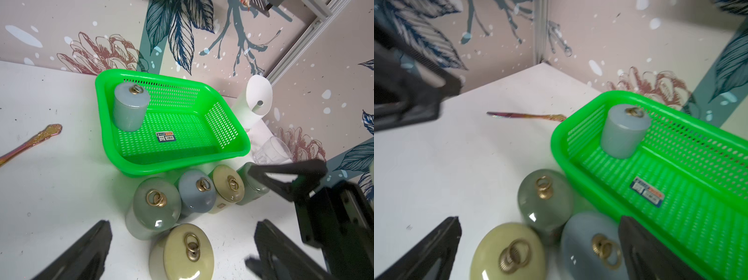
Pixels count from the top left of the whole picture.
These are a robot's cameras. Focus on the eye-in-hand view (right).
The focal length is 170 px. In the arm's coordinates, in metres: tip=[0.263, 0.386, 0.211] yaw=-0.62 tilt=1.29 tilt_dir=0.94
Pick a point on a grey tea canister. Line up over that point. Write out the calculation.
Grey tea canister: at (624, 132)
Spot straight below the gripper: (533, 269)
Error right in the image ~ 0.169 m
Error up in the image ~ 0.200 m
Image right, in the arm's axes = (cos(yaw), sin(yaw)) = (cos(-0.62), sin(-0.62)) = (0.814, -0.581)
Image up, in the arm's axes = (-sin(yaw), cos(yaw)) = (0.581, 0.814)
Move = error right * image right + error up * image up = 0.169 * (0.814, -0.581) + 0.200 * (0.581, 0.814) = (0.254, 0.065) m
Goal = tip + move = (0.263, 0.386) + (0.254, 0.065) = (0.517, 0.451) m
Length of the move = sqrt(0.254**2 + 0.065**2) = 0.262 m
Lined up before the move (within 0.02 m)? 0.262 >= 0.02, so no
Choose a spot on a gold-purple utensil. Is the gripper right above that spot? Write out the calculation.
Gold-purple utensil: at (526, 115)
Spot straight below the gripper: (533, 269)
Error right in the image ~ -0.028 m
Error up in the image ~ 0.341 m
Image right, in the arm's axes = (cos(yaw), sin(yaw)) = (cos(-0.62), sin(-0.62)) = (0.814, -0.581)
Image up, in the arm's axes = (-sin(yaw), cos(yaw)) = (0.581, 0.814)
Move = error right * image right + error up * image up = -0.028 * (0.814, -0.581) + 0.341 * (0.581, 0.814) = (0.175, 0.294) m
Goal = tip + move = (0.263, 0.386) + (0.175, 0.294) = (0.438, 0.680) m
Length of the move = sqrt(0.175**2 + 0.294**2) = 0.342 m
Lined up (within 0.02 m)? 0.342 >= 0.02, so no
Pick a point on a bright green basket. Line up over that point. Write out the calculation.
Bright green basket: at (686, 188)
Spot straight below the gripper: (533, 269)
Error right in the image ~ 0.298 m
Error up in the image ~ 0.135 m
Image right, in the arm's axes = (cos(yaw), sin(yaw)) = (cos(-0.62), sin(-0.62)) = (0.814, -0.581)
Image up, in the arm's axes = (-sin(yaw), cos(yaw)) = (0.581, 0.814)
Move = error right * image right + error up * image up = 0.298 * (0.814, -0.581) + 0.135 * (0.581, 0.814) = (0.321, -0.063) m
Goal = tip + move = (0.263, 0.386) + (0.321, -0.063) = (0.584, 0.323) m
Length of the move = sqrt(0.321**2 + (-0.063)**2) = 0.327 m
Lined up before the move (within 0.02 m)? 0.327 >= 0.02, so no
